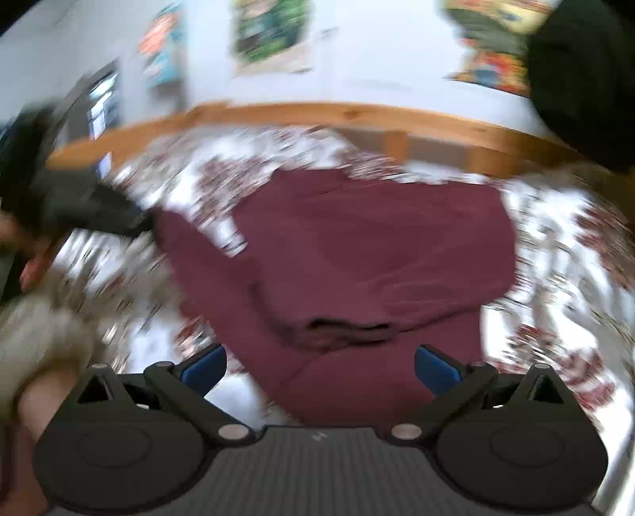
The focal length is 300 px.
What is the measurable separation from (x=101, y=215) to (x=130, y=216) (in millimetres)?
29

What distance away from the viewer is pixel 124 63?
80.8cm

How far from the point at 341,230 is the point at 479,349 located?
0.855 ft

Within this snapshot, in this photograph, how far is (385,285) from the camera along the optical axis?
1.124 ft

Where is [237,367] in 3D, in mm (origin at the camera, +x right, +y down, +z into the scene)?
(-75, 80, 248)

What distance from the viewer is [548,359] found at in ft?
0.75

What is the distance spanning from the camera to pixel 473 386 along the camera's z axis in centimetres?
7.3

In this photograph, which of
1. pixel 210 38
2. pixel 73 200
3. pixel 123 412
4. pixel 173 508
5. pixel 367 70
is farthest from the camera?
pixel 210 38

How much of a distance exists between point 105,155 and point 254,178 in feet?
1.26

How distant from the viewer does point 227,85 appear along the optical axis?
724mm

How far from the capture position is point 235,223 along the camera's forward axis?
0.46 m

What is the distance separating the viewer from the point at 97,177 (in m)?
0.22

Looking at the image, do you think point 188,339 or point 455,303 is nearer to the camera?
point 188,339

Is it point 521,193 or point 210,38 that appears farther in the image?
point 210,38

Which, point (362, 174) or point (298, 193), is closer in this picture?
point (298, 193)

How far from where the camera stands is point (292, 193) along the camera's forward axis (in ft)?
1.69

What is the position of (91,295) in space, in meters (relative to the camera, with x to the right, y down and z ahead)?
(-0.308, 0.024, 0.307)

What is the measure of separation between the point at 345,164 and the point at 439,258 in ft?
1.12

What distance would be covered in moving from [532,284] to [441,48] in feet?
1.79

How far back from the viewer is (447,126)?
0.51 meters

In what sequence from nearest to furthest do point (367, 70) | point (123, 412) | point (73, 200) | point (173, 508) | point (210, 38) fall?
1. point (173, 508)
2. point (123, 412)
3. point (73, 200)
4. point (367, 70)
5. point (210, 38)

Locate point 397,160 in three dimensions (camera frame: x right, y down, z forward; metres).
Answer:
(0.171, -0.260, 0.604)

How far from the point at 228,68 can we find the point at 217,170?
459 mm
